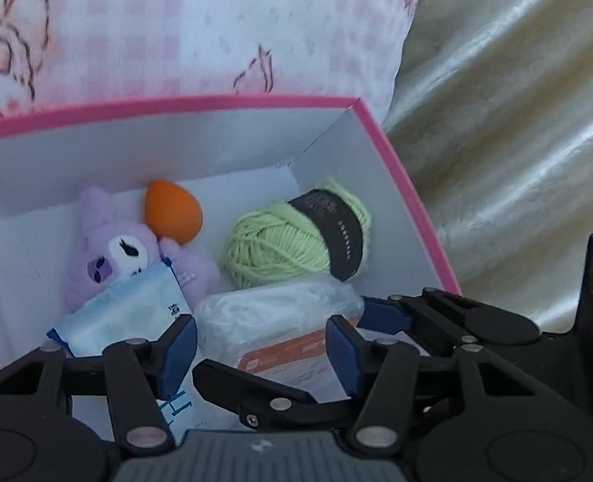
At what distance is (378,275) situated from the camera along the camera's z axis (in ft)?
1.068

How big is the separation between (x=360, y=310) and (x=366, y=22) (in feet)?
0.906

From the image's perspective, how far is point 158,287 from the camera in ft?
0.699

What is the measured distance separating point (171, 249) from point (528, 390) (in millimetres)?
215

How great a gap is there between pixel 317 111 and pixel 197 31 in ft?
0.354

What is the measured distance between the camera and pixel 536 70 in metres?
0.479

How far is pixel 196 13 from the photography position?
0.226m

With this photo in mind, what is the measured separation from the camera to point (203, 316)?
0.155 m

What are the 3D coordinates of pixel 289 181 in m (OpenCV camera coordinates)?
(-0.006, -0.055, 0.365)

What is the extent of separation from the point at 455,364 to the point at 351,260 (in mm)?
195

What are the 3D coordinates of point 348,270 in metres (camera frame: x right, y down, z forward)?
(0.039, 0.022, 0.291)

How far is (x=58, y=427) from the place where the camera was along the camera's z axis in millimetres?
55

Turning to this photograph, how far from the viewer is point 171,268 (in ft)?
0.729

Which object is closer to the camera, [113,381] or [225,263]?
[113,381]

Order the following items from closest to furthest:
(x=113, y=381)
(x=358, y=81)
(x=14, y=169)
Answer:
(x=113, y=381), (x=14, y=169), (x=358, y=81)

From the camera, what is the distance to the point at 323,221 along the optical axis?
0.886ft

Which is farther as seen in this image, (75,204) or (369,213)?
(369,213)

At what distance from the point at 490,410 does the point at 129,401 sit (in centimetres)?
7.2

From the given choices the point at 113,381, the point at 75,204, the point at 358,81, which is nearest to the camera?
the point at 113,381

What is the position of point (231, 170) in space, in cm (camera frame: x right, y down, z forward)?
(-5.4, -5.9, 32.4)

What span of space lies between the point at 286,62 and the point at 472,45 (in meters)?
0.382

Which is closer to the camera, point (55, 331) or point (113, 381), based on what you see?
point (113, 381)

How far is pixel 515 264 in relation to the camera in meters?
0.513
